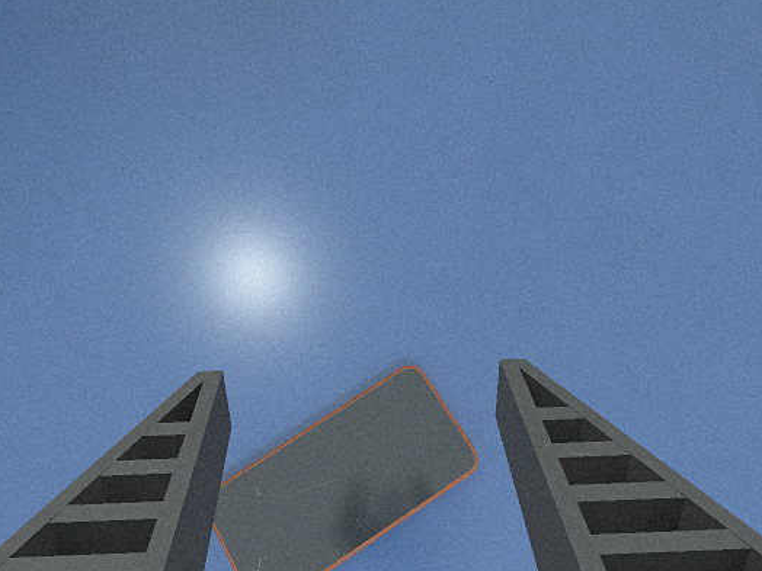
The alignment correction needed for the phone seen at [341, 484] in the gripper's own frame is 0.7 centimetres to the left and 21.2 centimetres down.
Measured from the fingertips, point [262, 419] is 29.5 centimetres away.
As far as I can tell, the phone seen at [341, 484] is 37.5 centimetres from the camera.
